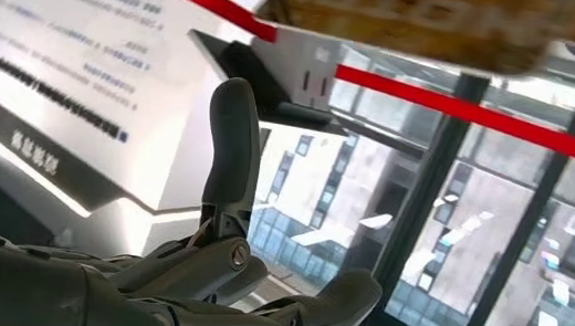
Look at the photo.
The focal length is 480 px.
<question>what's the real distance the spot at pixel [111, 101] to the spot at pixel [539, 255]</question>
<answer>323 centimetres</answer>
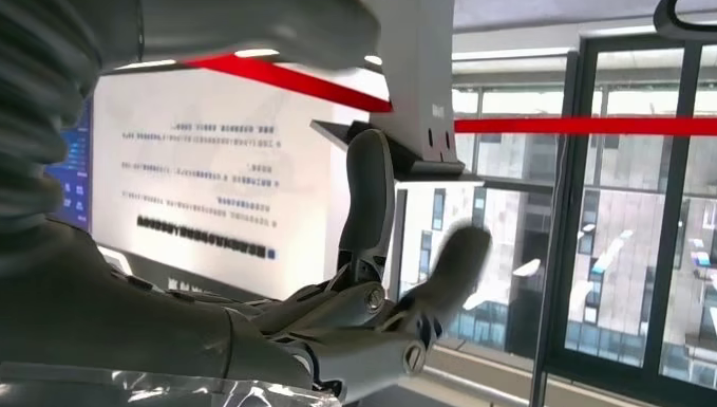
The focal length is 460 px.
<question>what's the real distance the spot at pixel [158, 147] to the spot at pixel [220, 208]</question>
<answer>107 centimetres</answer>
